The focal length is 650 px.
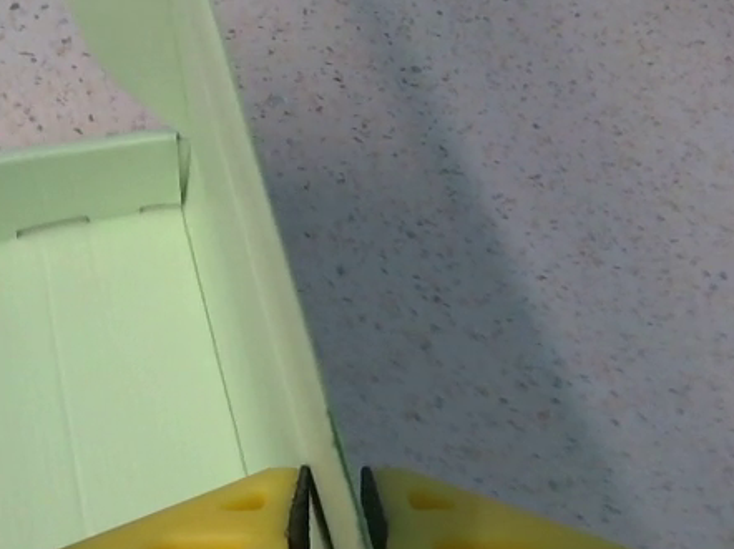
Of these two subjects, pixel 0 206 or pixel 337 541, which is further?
pixel 0 206

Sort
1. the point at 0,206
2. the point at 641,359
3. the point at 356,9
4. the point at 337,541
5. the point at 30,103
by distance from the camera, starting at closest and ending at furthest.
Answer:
the point at 337,541 < the point at 0,206 < the point at 30,103 < the point at 641,359 < the point at 356,9

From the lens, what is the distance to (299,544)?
0.078 metres

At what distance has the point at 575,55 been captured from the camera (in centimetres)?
33.5

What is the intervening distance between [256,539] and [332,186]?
0.214 meters

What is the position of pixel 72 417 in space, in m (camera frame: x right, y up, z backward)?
(-0.098, -0.048, -0.211)

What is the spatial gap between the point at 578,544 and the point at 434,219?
0.217 m

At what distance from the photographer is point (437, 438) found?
0.812ft

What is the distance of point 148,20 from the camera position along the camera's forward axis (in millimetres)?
145

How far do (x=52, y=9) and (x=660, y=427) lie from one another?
30.9cm

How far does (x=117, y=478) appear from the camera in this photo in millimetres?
208

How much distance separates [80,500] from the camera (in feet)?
0.669

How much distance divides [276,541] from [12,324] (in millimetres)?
186

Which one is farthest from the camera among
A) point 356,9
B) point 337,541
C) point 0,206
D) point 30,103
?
point 356,9

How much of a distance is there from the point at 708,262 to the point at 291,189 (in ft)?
0.643

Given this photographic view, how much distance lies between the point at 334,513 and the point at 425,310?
0.602ft

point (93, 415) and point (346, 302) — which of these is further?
point (346, 302)

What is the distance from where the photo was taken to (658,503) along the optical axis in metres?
0.262

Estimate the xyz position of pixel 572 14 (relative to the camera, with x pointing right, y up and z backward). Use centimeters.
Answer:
(10.8, 13.7, -34.5)

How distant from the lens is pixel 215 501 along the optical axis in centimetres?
7.8

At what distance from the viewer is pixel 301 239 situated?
0.855 feet

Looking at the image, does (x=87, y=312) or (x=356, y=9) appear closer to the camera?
(x=87, y=312)

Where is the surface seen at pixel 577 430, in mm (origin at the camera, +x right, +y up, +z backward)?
(83, -62, -263)
